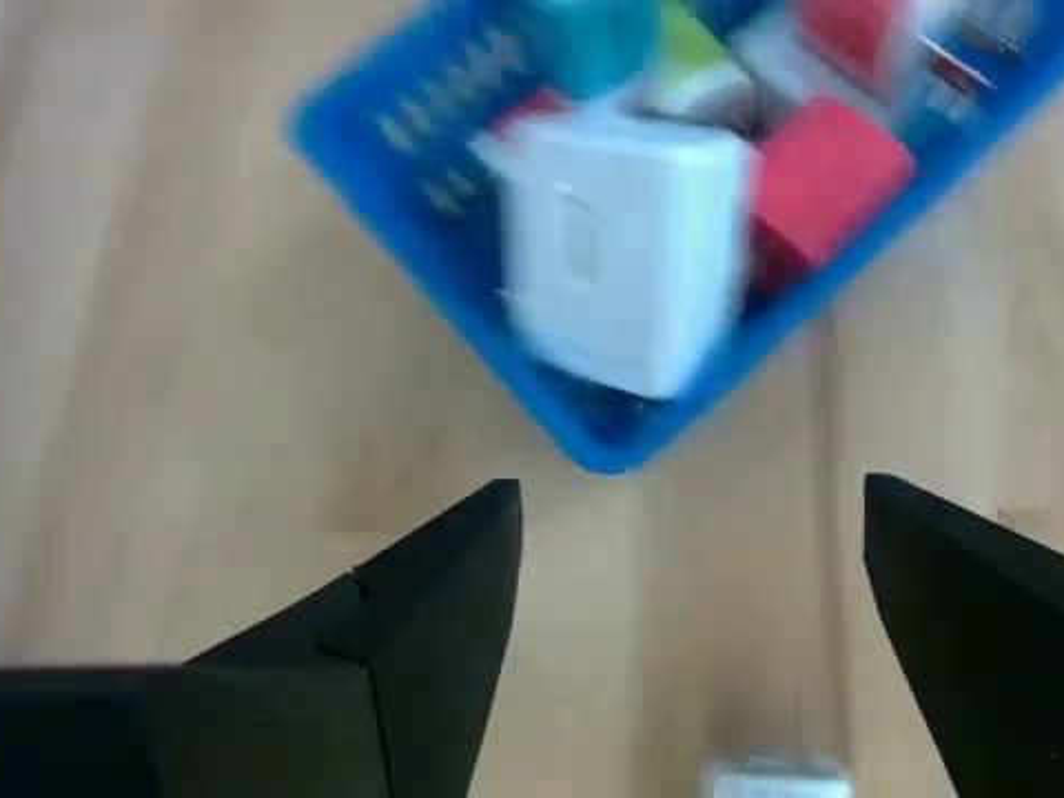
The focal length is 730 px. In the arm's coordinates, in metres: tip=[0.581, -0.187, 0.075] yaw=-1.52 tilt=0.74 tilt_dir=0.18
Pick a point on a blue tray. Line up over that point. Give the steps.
Blue tray: pixel (597, 433)
Spot straight below the gripper: (718, 576)
Offset right in the image ≈ -0.020 m
Offset up in the image ≈ 0.020 m
Image right, in the arm's axes = (cos(yaw), sin(yaw)) = (cos(-1.52), sin(-1.52)) = (0.051, -0.999)
Image up, in the arm's axes = (-sin(yaw), cos(yaw)) = (0.999, 0.051)
Move = offset right · image right + offset up · image up = -0.020 · (0.051, -0.999) + 0.020 · (0.999, 0.051) = (0.019, 0.021) m
Target = tip + move = (0.581, -0.187) + (0.019, 0.021) = (0.600, -0.166) m
Distance to move = √(0.019² + 0.021²) = 0.028 m
Lined up before the move (within 0.02 m)? 0.028 ≥ 0.02, so no
